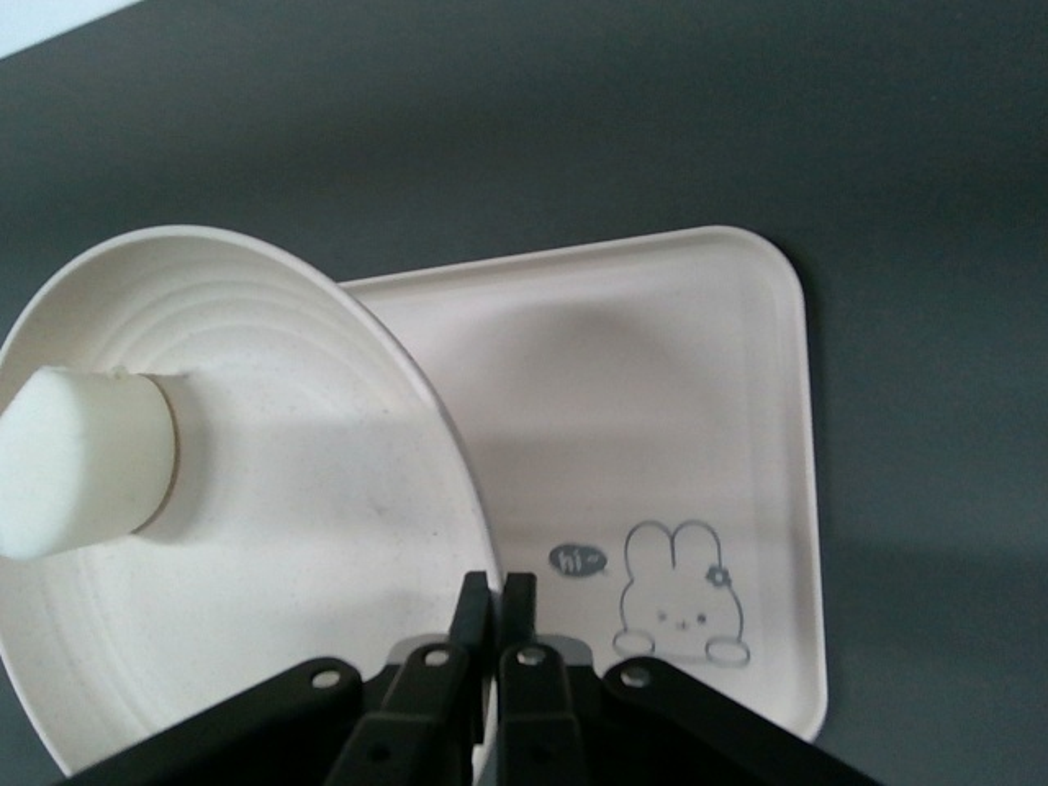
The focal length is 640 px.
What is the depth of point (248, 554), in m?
0.198
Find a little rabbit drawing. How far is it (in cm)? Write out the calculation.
Position in the image: (678, 608)
Endpoints: (625, 584), (738, 596)
Apparent size = sqrt((738 - 625)^2 + (596 - 584)^2) = 114 px
Real size: about 4.7 cm
Distance from the camera = focal length * real size / apparent size = 640 * 4.7 / 114 = 26.4 cm
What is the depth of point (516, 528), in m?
0.297
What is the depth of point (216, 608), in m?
0.202
